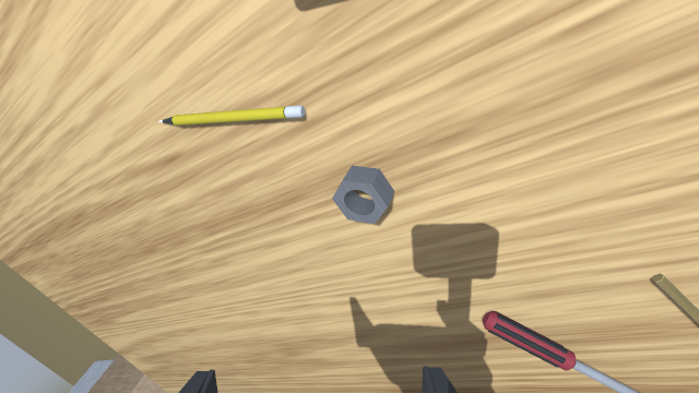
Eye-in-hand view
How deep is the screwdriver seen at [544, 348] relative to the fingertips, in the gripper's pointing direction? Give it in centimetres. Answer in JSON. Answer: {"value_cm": 14.3}
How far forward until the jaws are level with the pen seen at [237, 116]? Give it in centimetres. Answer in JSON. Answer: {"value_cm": 16.4}
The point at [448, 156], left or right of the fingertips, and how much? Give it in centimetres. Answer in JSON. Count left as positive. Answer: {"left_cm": -6.7}
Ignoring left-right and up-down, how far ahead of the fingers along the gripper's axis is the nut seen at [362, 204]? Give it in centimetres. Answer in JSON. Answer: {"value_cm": 15.7}
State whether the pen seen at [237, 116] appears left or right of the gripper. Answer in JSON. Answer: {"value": "left"}
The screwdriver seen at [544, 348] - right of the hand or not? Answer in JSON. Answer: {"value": true}
